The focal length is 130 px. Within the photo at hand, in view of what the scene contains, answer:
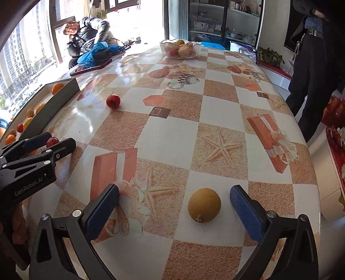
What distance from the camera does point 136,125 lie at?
6.26 inches

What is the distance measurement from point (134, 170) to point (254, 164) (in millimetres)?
127

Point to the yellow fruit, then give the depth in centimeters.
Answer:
[204, 205], 8.4 centimeters

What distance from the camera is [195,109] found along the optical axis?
0.176m

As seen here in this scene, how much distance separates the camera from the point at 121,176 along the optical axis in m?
0.119

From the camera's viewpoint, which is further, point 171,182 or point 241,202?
point 171,182

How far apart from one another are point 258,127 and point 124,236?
0.202 metres

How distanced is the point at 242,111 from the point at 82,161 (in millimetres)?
226

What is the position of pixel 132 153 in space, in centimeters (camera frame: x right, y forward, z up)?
(-4.3, 13.5, -0.7)

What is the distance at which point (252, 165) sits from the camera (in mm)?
125

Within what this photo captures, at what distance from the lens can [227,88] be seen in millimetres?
216

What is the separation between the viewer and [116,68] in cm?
28.3

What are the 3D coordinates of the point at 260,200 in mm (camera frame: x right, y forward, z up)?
(85, 102, -52)

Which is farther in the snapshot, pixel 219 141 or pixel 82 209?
pixel 219 141

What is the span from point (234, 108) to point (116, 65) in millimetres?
336

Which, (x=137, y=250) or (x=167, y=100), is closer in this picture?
(x=137, y=250)

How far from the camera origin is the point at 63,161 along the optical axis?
12.6 cm

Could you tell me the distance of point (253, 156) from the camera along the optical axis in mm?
132
